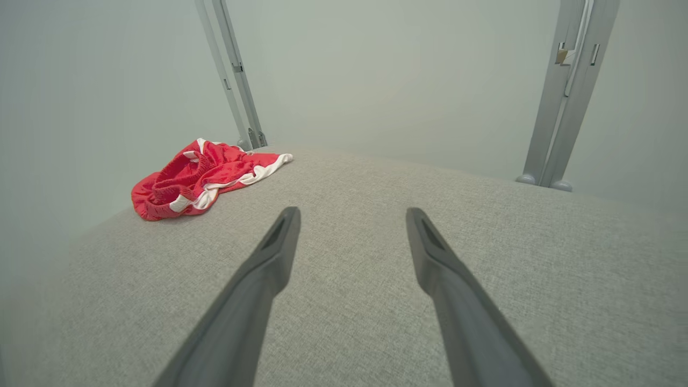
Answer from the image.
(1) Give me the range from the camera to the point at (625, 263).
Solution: 0.205 metres.
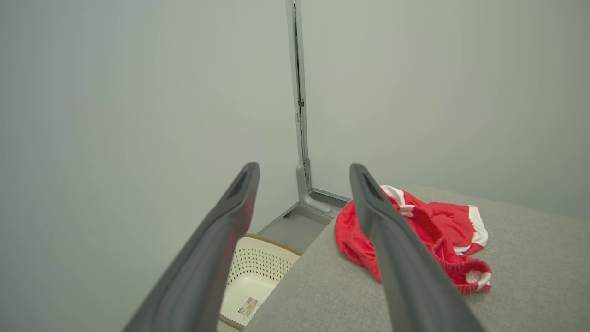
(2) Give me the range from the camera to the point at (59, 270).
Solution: 0.396 metres.
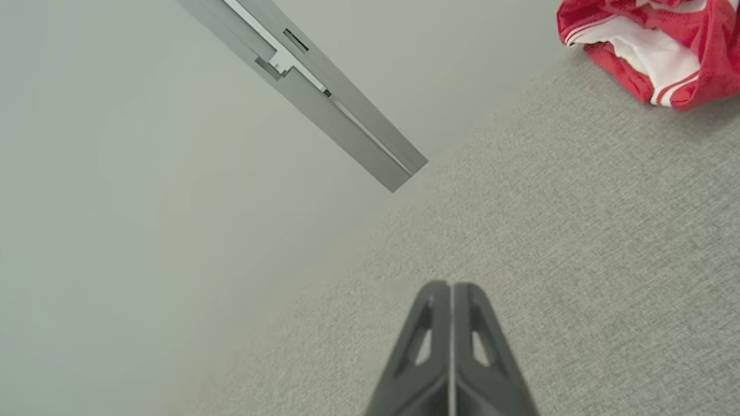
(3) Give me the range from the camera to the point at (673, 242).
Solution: 0.201 metres.
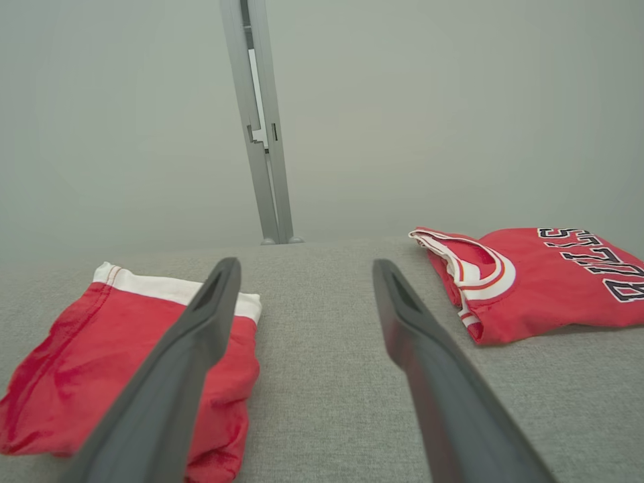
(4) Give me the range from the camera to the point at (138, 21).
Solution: 0.587 metres.
